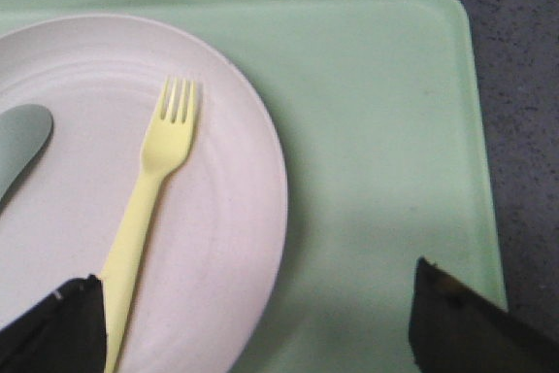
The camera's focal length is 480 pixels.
Q1. Estimate how much forward motion is left before the fingertips draw level with the green tray at (359,67).
A1. 6.9 in

Q2. Estimate how much forward motion is left before the fingertips draw level with the small grey-green spoon at (14,136).
A2. 6.1 in

Q3. Estimate how much forward motion is left before the fingertips draw level with the fork at (165,150).
A3. 5.8 in

